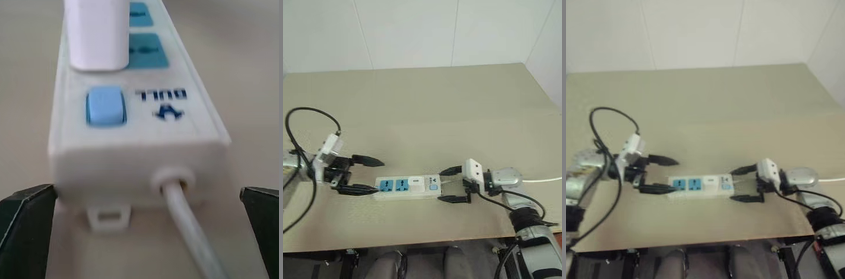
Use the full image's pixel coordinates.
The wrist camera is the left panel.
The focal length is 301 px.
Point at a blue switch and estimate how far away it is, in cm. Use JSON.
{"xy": [105, 106], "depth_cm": 9.7}
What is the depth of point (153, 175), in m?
0.099
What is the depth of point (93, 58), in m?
0.113
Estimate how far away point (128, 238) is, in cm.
11.4
